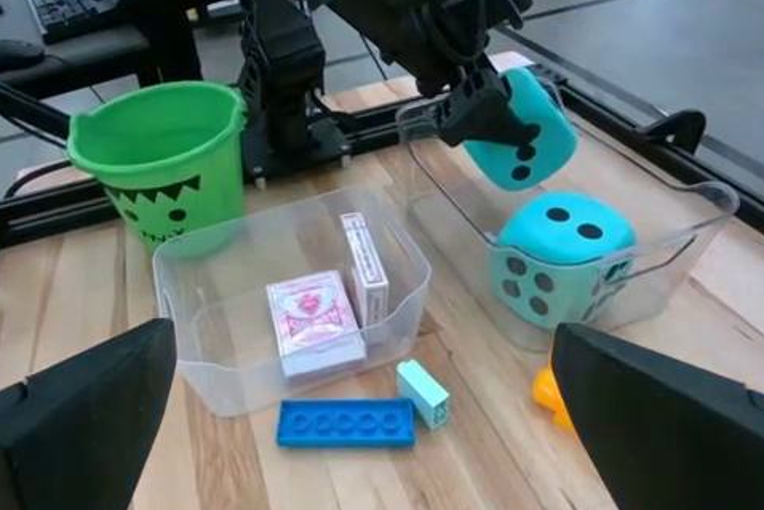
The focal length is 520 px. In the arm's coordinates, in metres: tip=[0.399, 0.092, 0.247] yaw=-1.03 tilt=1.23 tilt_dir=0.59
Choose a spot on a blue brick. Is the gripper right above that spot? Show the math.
Blue brick: pixel (323, 424)
Going straight down, the gripper lands: below the image
Offset right in the image ≈ -0.040 m
Offset up in the image ≈ 0.135 m
Image right, in the arm's axes = (cos(yaw), sin(yaw)) = (cos(-1.03), sin(-1.03)) = (0.515, -0.857)
Image up, in the arm's axes = (-sin(yaw), cos(yaw)) = (0.857, 0.515)
Move = offset right × image right + offset up × image up = -0.040 × (0.515, -0.857) + 0.135 × (0.857, 0.515) = (0.095, 0.104) m
Target = tip + move = (0.399, 0.092) + (0.095, 0.104) = (0.494, 0.196) m
Length of the move = √(0.095² + 0.104²) = 0.141 m
Lined up (within 0.02 m)? 0.141 ≥ 0.02, so no
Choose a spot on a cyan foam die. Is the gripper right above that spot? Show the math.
Cyan foam die: pixel (565, 229)
Going straight down, the gripper lands: below the image
Offset right in the image ≈ 0.154 m
Offset up in the image ≈ 0.240 m
Image right, in the arm's axes = (cos(yaw), sin(yaw)) = (cos(-1.03), sin(-1.03)) = (0.515, -0.857)
Image up, in the arm's axes = (-sin(yaw), cos(yaw)) = (0.857, 0.515)
Move = offset right × image right + offset up × image up = 0.154 × (0.515, -0.857) + 0.240 × (0.857, 0.515) = (0.285, -0.008) m
Target = tip + move = (0.399, 0.092) + (0.285, -0.008) = (0.684, 0.084) m
Length of the move = √(0.285² + (-0.008)²) = 0.285 m
Lined up (within 0.02 m)? 0.285 ≥ 0.02, so no
